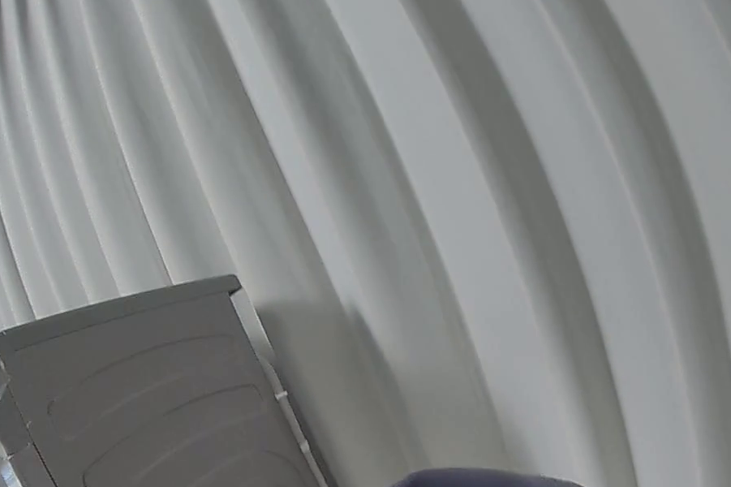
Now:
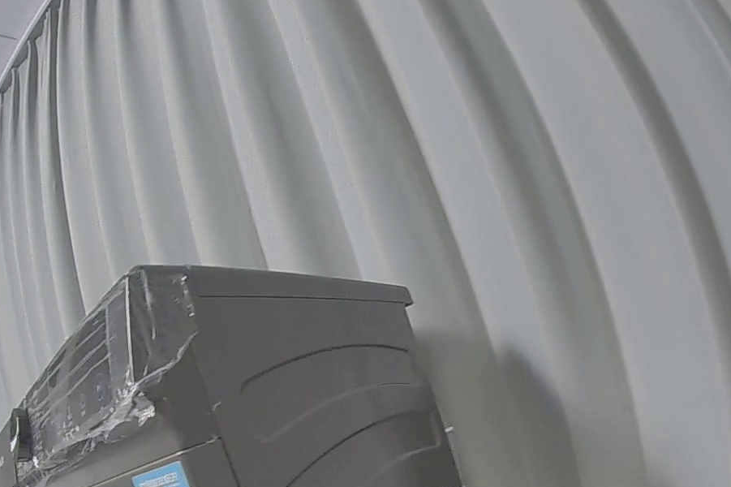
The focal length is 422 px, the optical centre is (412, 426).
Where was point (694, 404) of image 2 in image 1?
[519, 351]
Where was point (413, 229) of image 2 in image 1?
[256, 211]
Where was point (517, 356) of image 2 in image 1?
[358, 314]
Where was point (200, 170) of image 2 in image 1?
[95, 176]
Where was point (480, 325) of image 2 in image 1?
[329, 289]
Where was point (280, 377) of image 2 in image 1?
[80, 391]
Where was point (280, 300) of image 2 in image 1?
[80, 333]
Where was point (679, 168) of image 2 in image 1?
[482, 113]
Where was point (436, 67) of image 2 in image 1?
[255, 54]
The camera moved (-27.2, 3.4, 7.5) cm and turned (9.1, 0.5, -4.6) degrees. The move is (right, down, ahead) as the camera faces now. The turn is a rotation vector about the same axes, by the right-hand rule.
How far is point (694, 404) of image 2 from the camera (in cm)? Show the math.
Same point in image 1: (519, 351)
Lens distortion: too large to triangulate
Estimated depth ≈ 58.3 cm
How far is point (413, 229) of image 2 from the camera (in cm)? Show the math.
Same point in image 1: (256, 211)
Lens distortion: too large to triangulate
Estimated depth ≈ 69.5 cm
